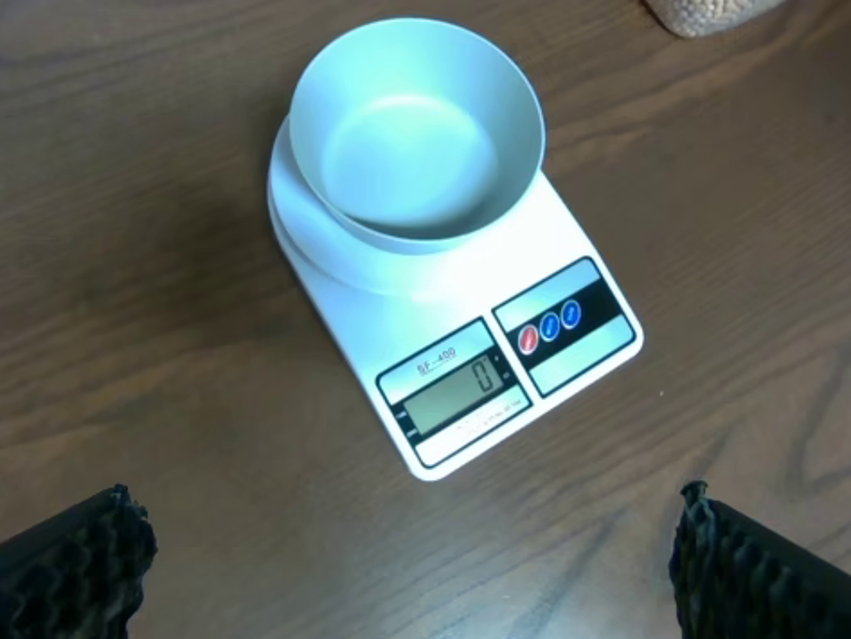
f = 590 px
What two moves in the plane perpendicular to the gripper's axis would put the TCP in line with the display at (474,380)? right: 1.2 in / down: 3.6 in
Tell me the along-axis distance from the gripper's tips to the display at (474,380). 7.7 in
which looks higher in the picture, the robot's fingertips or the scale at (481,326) the scale at (481,326)
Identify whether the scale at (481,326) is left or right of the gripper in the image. right
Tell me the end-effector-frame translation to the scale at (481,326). right: 1.4 in / down: 2.7 in / forward: 8.3 in
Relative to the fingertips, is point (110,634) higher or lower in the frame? lower
